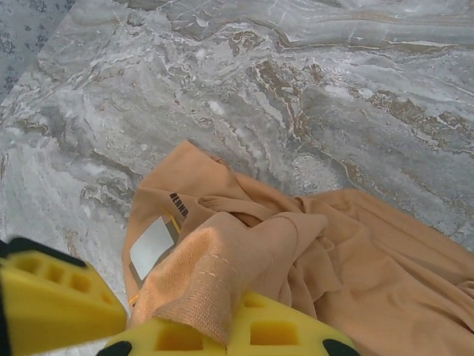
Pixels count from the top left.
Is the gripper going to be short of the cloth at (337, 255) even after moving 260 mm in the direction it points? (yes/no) no
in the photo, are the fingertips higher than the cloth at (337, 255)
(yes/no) no
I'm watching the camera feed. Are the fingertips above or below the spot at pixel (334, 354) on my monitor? above
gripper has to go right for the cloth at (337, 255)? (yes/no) yes
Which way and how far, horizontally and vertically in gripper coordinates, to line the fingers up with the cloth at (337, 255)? right 104 mm / down 101 mm
